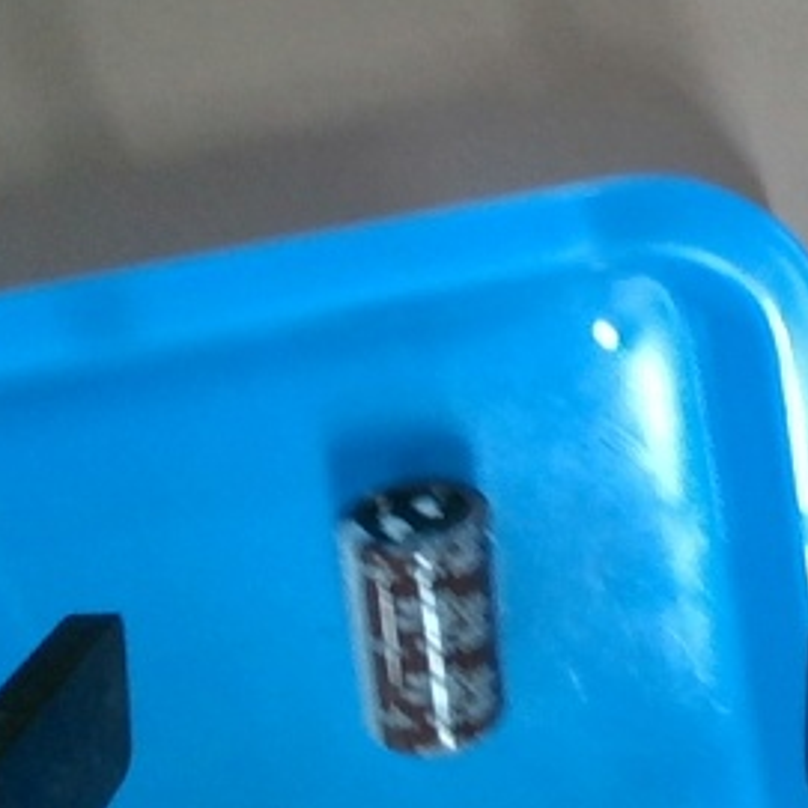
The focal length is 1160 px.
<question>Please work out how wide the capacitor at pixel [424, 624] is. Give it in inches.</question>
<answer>1.1 in</answer>
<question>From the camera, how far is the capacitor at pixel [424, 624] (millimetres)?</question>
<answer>218 mm</answer>
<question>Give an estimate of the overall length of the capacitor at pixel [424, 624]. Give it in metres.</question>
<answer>0.052 m</answer>
